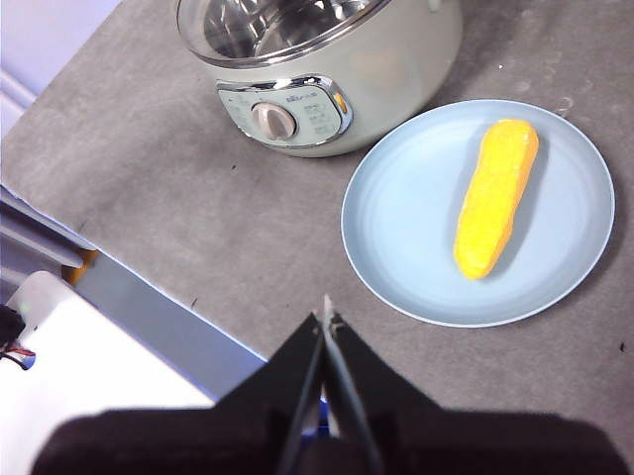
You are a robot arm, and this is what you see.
**is the plate thinner than 300 mm across
Yes or no?**
Yes

**What's the minimum gripper opening that fits around the yellow corn?**
Around 36 mm, I'd say.

